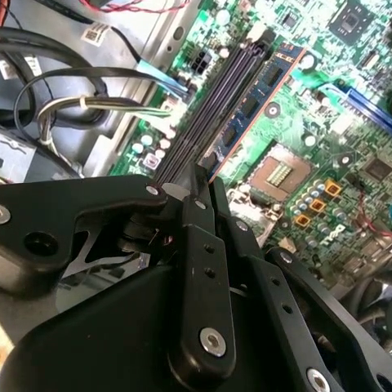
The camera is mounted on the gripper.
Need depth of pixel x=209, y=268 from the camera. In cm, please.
8.3 centimetres
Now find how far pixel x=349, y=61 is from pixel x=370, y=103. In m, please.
0.033 metres
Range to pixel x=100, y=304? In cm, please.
6.7 centimetres
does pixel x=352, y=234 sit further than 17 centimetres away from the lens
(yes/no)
yes
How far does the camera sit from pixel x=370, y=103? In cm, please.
22.9 centimetres
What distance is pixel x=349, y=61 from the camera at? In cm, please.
22.5 centimetres
